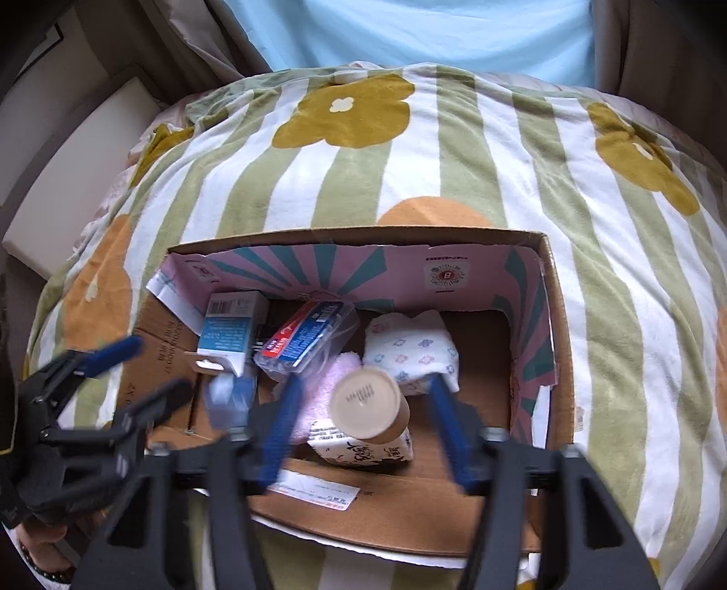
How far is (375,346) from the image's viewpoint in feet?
0.670

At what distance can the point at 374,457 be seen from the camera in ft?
0.574

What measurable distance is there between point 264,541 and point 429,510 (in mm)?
179

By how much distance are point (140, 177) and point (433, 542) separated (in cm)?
70.8

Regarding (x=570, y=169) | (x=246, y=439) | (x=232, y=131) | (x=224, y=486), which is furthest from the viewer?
(x=232, y=131)

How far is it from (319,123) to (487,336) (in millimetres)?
424

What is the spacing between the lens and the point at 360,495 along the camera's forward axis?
0.457 ft

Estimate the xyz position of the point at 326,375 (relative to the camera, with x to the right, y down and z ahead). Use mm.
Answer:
(-26, 49, 204)

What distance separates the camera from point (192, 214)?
0.340 meters

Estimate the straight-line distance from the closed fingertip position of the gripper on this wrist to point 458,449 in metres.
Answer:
0.065

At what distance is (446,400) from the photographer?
0.093m

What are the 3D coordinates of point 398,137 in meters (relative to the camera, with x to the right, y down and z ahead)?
(0.052, -0.244, 0.342)

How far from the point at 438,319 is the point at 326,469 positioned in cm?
13.8

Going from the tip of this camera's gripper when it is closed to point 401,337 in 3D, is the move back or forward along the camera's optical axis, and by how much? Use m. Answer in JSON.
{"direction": "forward", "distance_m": 0.069}

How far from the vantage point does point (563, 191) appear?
26.9cm

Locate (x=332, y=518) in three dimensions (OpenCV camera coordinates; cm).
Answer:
(-1.5, 10.4, 11.1)

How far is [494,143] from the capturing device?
31.4 centimetres

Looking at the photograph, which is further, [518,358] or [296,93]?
[296,93]

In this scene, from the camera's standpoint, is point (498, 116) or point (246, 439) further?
point (498, 116)

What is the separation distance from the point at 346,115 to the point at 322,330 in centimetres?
38.4

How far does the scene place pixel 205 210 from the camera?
13.32 inches

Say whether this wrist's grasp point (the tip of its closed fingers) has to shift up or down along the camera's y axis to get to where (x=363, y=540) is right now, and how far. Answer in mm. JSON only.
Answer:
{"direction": "down", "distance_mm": 66}

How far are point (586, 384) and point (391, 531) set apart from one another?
0.189 metres

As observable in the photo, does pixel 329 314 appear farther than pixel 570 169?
No

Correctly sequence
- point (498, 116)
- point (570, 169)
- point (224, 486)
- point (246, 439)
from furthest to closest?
1. point (498, 116)
2. point (570, 169)
3. point (246, 439)
4. point (224, 486)

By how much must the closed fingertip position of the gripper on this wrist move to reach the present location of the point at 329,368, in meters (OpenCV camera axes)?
(-0.025, 0.008, 0.078)

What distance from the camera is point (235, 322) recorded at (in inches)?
9.83
